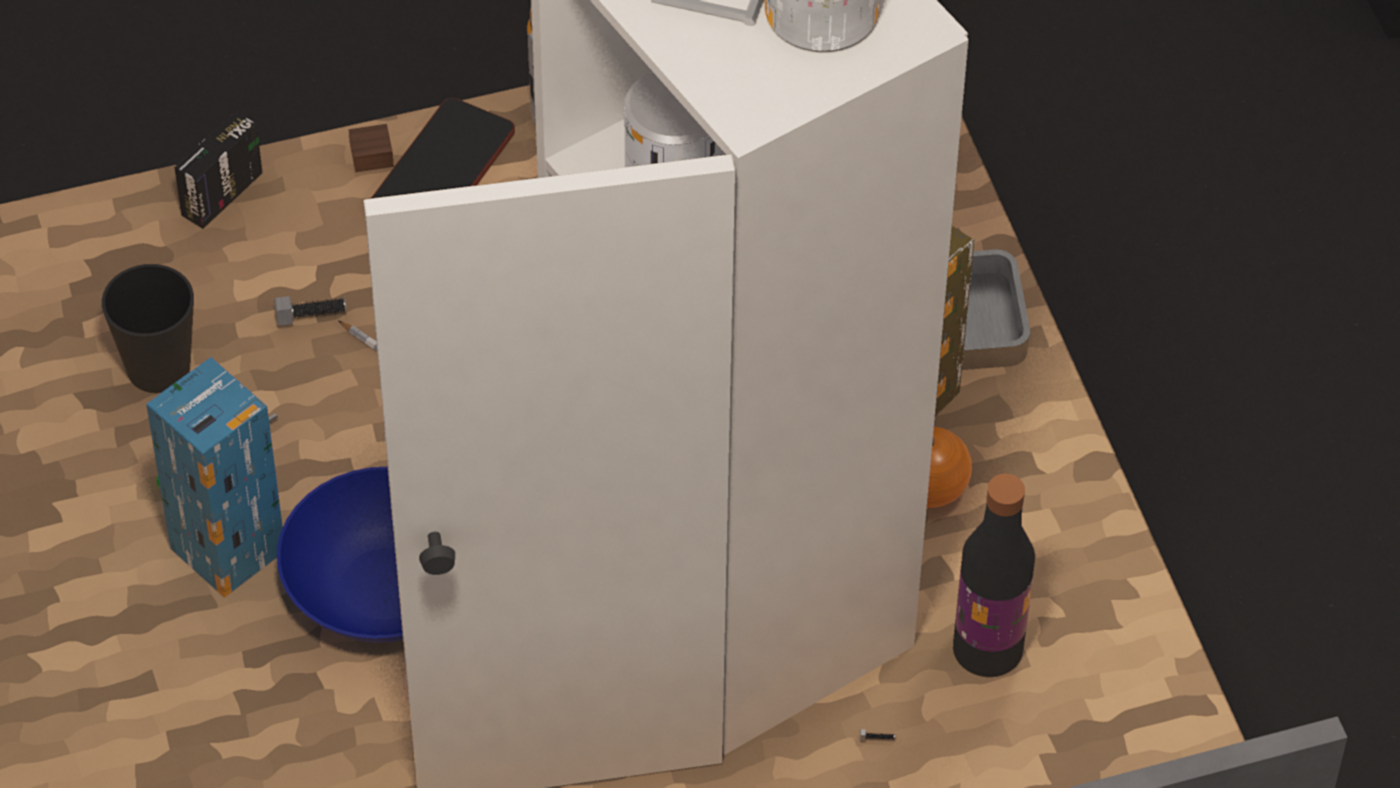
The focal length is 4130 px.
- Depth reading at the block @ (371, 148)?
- roughly 3.8 meters
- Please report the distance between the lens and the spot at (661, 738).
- roughly 3.4 meters
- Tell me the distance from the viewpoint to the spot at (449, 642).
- roughly 3.2 meters
